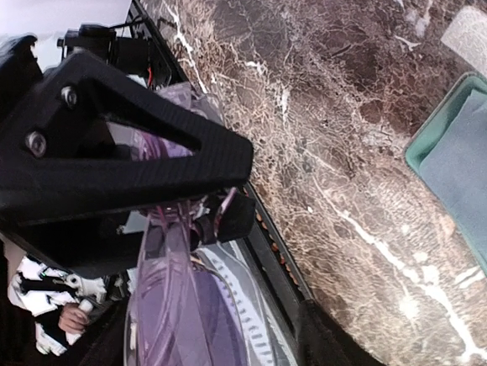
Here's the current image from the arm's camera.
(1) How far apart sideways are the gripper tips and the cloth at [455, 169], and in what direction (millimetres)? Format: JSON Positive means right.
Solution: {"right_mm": 127}
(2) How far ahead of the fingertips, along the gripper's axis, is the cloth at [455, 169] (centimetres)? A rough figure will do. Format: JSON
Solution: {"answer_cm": 4}
